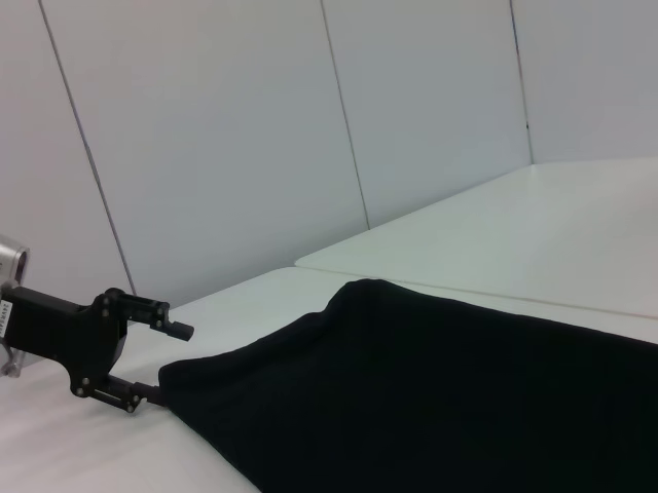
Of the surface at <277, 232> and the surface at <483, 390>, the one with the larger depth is the surface at <277, 232>.
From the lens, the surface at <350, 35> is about 100.7cm away.
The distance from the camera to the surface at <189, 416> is 48.8cm.
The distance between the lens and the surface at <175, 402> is 51.8cm.
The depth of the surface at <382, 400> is 44.9cm.
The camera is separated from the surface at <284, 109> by 95.8cm.
